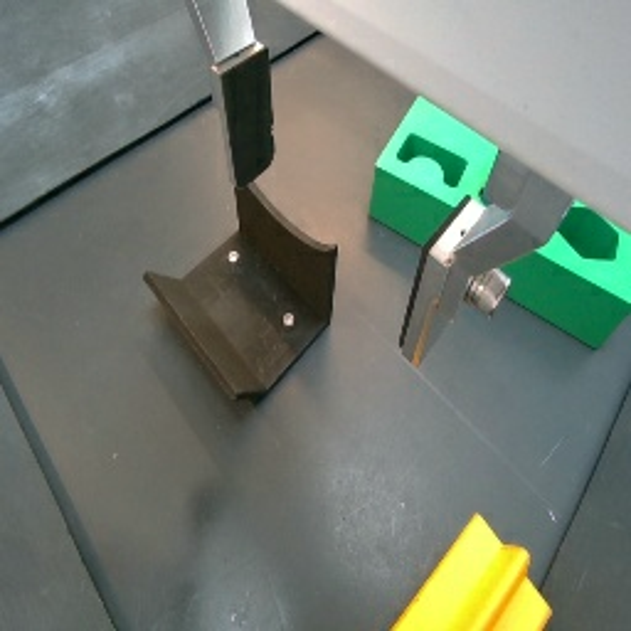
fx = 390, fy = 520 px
What distance is the fixture at (250, 304) from the camera at (cm)? -> Approx. 34.2cm.
What distance is the spot at pixel (518, 356) from the camera at (cm)? -> Approx. 33.3cm.
What distance is the spot at pixel (272, 545) from the camera at (cm)? -> Approx. 26.1cm.
What distance is the spot at pixel (279, 292) from the camera at (cm)? -> Approx. 34.9cm.
